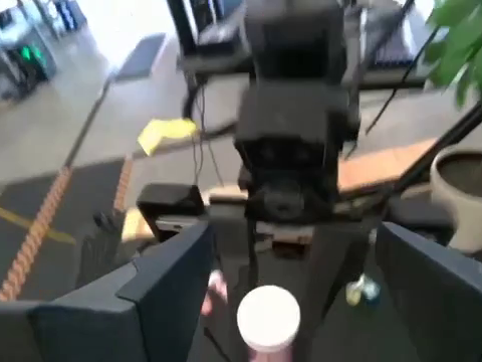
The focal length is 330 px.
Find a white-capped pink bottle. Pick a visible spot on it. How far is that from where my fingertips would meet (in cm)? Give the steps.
Where the fingertips would meet: at (296, 241), depth ≈ 11.0 cm
White-capped pink bottle: at (269, 324), depth ≈ 12.9 cm
Forward = object depth - fingertip depth = 12.9 - 11.0 = 1.9 cm
Right of the fingertips ≈ -0.9 cm
Down from the fingertips ≈ 3.7 cm
Distance = √(forward² + right² + down²) = √(1.9² + (-0.9)² + 3.7²) = 4.3 cm
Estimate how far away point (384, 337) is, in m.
0.466
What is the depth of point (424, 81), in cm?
87.0
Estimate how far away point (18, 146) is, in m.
2.949
